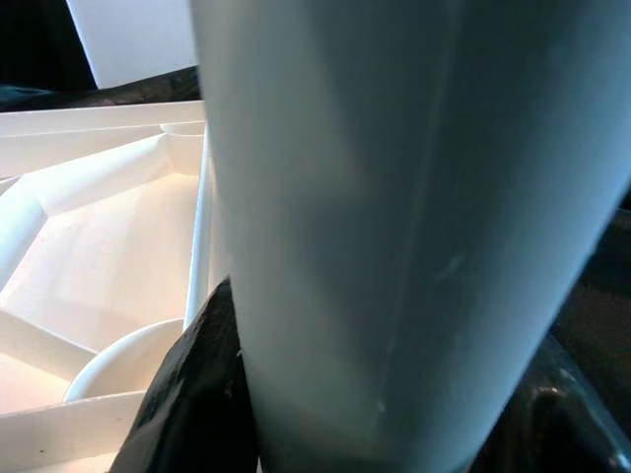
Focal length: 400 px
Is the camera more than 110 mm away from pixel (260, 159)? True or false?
false
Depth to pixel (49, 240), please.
235 mm
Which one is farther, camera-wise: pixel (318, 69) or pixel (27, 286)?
pixel (27, 286)
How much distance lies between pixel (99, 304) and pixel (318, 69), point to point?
194 mm
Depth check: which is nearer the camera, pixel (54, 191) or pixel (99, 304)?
pixel (99, 304)
